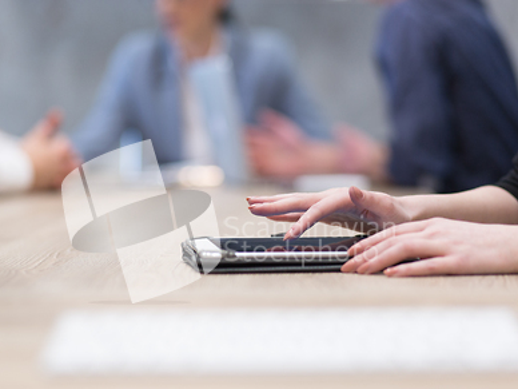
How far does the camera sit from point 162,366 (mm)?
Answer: 608 millimeters
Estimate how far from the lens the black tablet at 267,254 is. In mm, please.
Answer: 829 millimeters
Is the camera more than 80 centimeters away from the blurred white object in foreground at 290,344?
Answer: Nope
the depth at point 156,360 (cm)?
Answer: 61.2 centimeters
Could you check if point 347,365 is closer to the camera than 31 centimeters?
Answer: Nope
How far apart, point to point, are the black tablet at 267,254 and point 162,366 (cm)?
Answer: 24.3 centimeters
